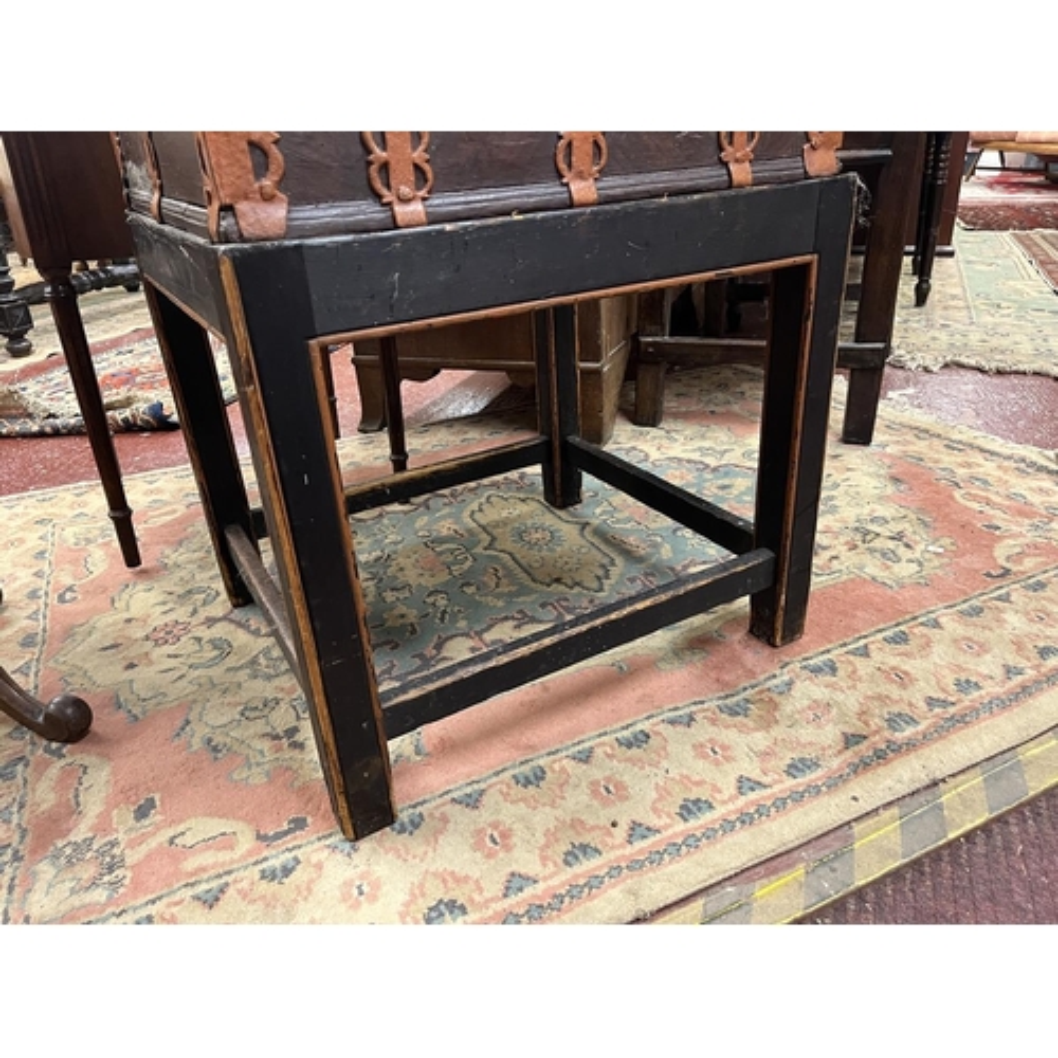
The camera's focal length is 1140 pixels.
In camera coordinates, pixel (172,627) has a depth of 1382 mm.
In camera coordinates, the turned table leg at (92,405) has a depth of 1428 mm.
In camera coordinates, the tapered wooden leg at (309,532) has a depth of 908 mm.
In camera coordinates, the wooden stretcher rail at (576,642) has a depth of 1110 mm.
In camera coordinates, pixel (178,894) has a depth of 992 mm.
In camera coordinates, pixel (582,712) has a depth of 1187 mm.
